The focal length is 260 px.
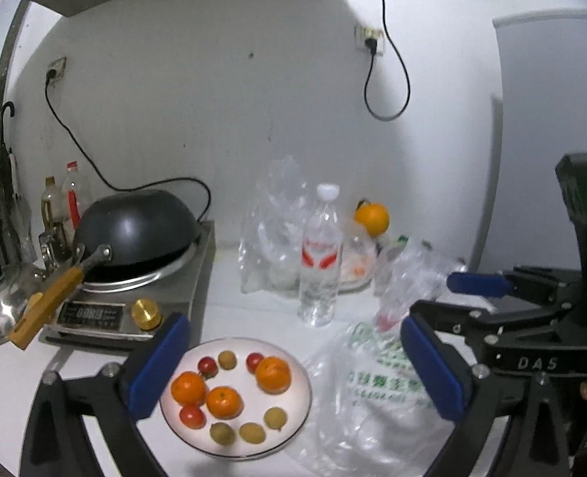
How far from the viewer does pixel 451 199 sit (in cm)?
77.2

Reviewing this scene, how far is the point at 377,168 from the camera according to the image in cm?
70.2

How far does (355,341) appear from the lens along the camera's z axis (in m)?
0.355

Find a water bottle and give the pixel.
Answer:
[321, 259]

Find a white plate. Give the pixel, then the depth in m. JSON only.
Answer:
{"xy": [245, 446], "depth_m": 0.191}

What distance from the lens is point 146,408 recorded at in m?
0.062

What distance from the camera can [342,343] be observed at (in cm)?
34.3

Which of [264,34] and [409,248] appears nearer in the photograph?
[409,248]

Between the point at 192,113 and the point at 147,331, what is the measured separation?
0.545 m

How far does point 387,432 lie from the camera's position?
215 mm

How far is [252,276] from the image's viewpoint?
0.497 metres

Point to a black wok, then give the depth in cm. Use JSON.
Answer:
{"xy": [137, 230], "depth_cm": 39.2}

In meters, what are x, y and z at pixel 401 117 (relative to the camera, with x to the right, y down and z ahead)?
(0.322, -0.365, 0.654)

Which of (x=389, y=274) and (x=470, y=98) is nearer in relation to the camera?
(x=389, y=274)

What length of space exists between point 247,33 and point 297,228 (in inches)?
22.19

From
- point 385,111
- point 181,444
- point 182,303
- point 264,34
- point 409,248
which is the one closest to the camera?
point 181,444

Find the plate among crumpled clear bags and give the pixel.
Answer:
(357, 277)

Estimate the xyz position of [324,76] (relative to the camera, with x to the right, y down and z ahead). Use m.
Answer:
(0.084, -0.443, 0.589)

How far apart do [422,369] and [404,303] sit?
32.6cm

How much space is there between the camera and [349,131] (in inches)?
25.68
